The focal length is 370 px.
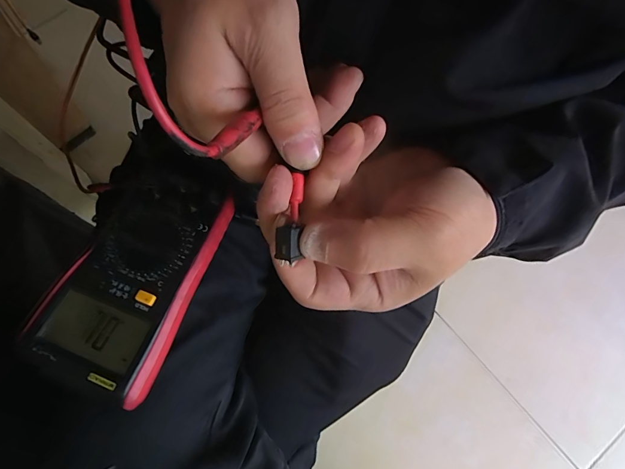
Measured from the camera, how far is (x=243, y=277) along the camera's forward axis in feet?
1.06

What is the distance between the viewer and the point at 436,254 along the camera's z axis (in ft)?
0.52

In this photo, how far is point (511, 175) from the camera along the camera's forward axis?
7.16 inches

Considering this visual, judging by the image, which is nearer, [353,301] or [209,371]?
[353,301]

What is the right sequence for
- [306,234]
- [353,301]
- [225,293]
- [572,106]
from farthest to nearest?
[225,293] → [572,106] → [353,301] → [306,234]

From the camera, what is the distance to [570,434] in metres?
0.84

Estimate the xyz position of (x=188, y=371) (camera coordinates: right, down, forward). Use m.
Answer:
(-0.090, 0.099, 0.257)

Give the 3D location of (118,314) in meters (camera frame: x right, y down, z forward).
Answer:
(-0.130, 0.053, 0.232)

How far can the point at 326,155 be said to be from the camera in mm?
160

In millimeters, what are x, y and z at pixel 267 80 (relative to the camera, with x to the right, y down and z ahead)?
(-18, -61, 144)

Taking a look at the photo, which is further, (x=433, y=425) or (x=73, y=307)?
(x=433, y=425)

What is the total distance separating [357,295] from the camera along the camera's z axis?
17.9cm

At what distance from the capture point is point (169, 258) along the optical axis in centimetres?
25.3

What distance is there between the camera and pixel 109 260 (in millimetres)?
246

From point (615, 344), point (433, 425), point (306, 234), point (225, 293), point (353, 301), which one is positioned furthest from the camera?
point (615, 344)

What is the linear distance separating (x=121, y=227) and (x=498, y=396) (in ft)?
2.89

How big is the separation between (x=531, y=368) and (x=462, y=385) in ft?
0.55

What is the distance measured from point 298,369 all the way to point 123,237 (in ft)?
0.63

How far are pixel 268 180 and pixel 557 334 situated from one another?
0.98 m

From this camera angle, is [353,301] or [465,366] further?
[465,366]

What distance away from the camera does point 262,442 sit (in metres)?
0.31

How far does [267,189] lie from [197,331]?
15.7 centimetres
